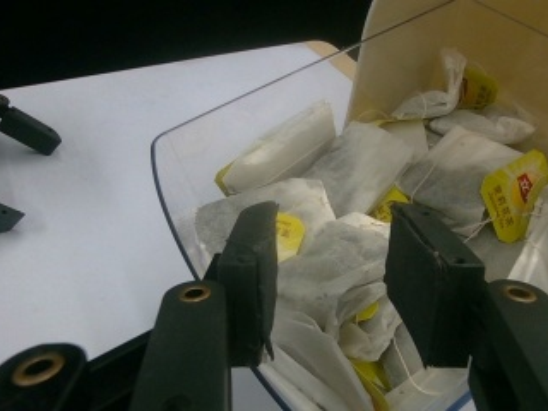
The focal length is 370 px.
**Question:** please estimate depth for the spot at (127, 95)
[inches]
**Answer:** 15.6

**Question:** Quick check: how far is the spot at (33, 190) from the spot at (127, 95) (inches)?
**Answer:** 5.8

**Question:** The spot at (449, 52) and the spot at (333, 81): which one is nearer to the camera?
**Answer:** spot at (449, 52)

